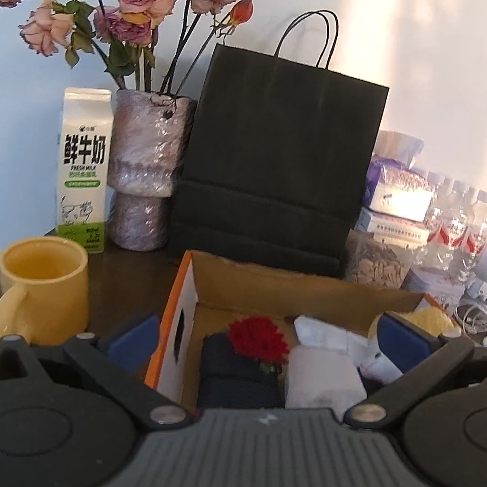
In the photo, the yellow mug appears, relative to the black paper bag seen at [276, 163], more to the left.
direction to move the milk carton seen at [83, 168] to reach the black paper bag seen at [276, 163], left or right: right
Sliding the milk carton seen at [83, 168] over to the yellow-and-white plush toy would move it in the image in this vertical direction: down.
